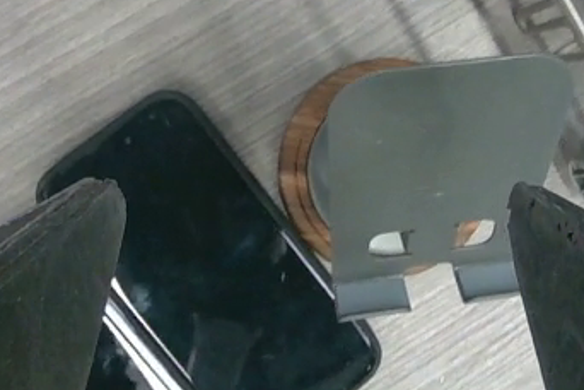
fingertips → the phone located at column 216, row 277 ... 5.5 in.
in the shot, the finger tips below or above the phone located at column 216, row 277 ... Above.
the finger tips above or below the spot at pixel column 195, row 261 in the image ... Above.
